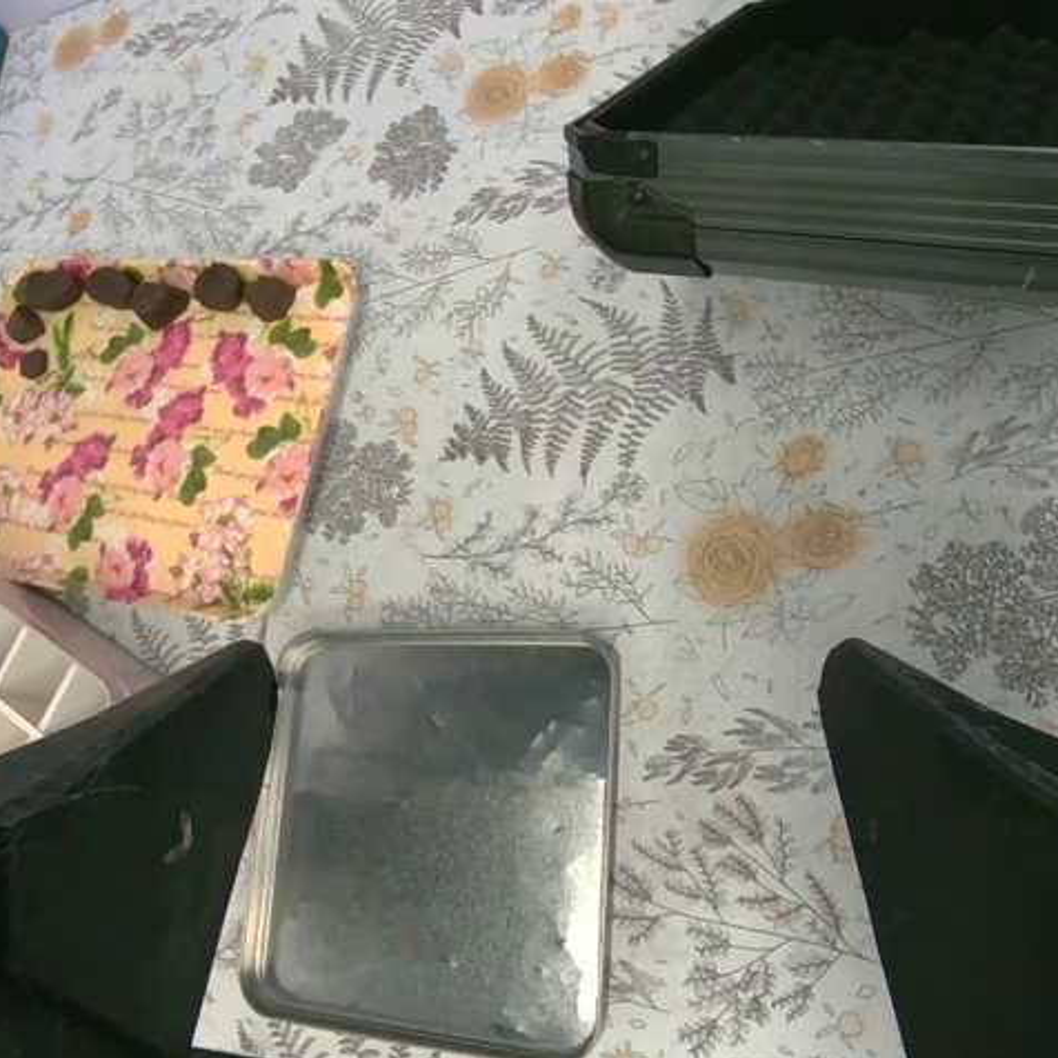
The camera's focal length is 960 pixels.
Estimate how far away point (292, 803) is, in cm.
49.0
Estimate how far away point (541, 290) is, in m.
0.511
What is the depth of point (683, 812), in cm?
41.7
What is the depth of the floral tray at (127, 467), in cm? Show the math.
Actual size: about 21.3 cm
Opposite edges: (94, 594), (181, 263)
Apparent size = sqrt((181 - 94)^2 + (594 - 263)^2) = 342 px
Distance = focal length * actual size / apparent size = 960 * 21.3 / 342 = 59.8 cm
